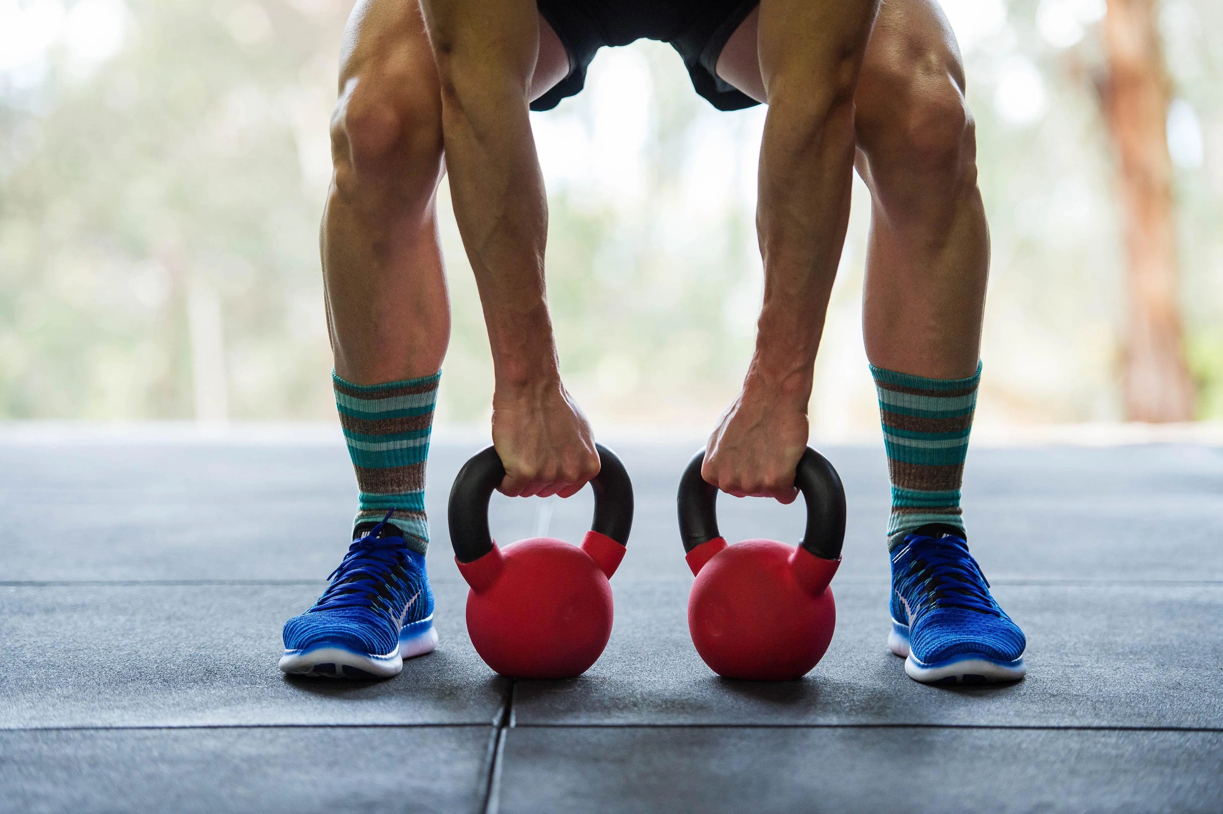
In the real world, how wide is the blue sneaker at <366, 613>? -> 0.1 metres
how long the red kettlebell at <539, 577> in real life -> 0.2 metres
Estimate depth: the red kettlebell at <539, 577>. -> 1.4 metres
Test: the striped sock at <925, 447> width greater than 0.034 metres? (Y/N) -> Y
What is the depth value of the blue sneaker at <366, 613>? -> 1.4 metres
